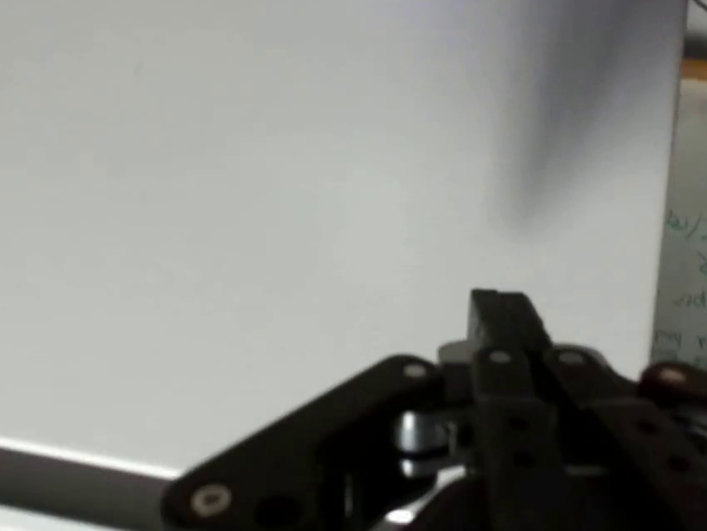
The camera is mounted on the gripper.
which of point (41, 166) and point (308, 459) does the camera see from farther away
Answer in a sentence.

The farther one is point (41, 166).

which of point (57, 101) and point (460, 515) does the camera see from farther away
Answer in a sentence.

The farther one is point (57, 101).

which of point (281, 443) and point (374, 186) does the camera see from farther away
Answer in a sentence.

The farther one is point (374, 186).

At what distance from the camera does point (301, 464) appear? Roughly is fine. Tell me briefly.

0.09 m, roughly.

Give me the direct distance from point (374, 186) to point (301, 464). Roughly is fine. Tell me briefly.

Straight line: 0.17 m.

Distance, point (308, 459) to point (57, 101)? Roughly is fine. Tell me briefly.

About 0.25 m.

